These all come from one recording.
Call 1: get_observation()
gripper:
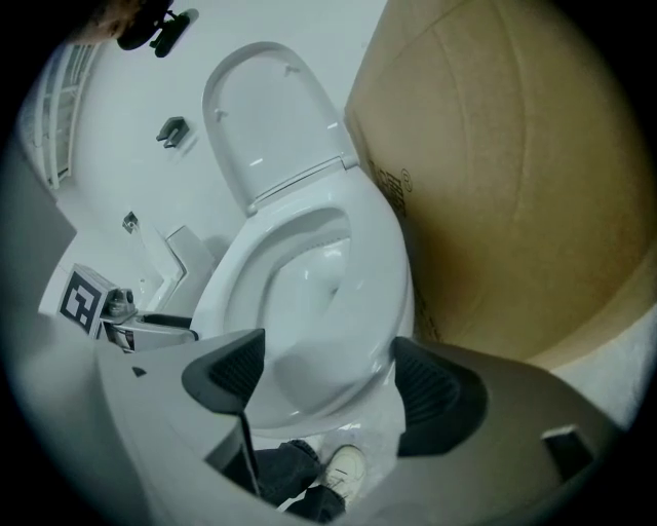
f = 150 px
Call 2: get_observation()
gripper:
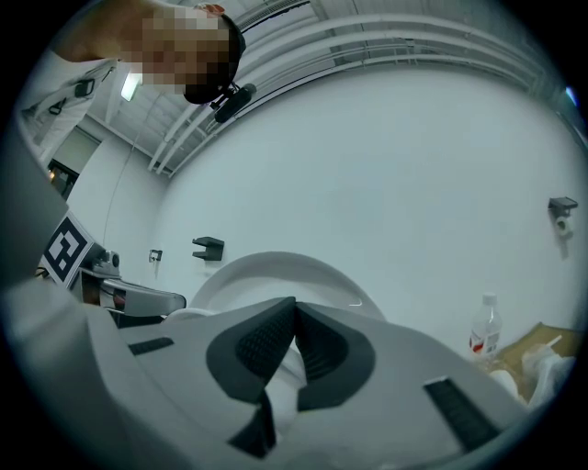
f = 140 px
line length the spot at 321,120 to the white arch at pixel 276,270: 82.3 cm
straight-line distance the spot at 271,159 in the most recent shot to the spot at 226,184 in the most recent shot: 35.3 cm
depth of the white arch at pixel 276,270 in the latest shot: 21.3 cm
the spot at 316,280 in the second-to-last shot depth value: 45.1 cm
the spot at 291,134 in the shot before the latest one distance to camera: 36.7 cm
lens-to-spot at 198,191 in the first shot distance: 72.2 cm
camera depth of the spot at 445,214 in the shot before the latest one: 12.2 cm
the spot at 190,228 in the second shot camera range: 88.1 cm
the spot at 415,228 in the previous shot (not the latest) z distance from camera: 21.2 cm
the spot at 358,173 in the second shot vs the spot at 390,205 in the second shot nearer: the spot at 390,205 in the second shot
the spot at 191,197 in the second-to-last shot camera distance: 74.4 cm
